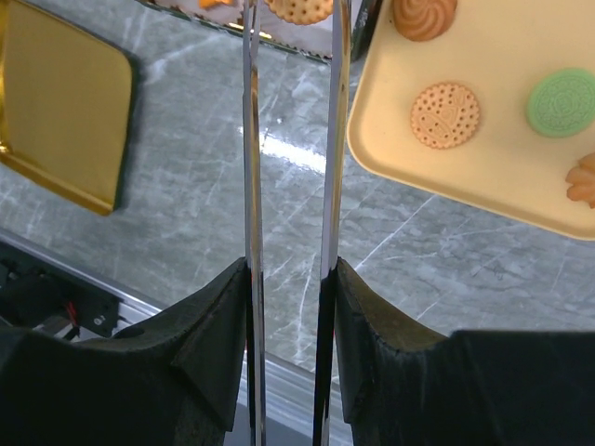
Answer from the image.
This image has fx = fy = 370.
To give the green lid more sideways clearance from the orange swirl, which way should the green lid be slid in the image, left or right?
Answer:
Right
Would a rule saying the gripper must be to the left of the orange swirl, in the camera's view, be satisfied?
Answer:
Yes
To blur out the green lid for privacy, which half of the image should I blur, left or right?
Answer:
Right
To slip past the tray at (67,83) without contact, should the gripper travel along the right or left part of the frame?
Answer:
Right
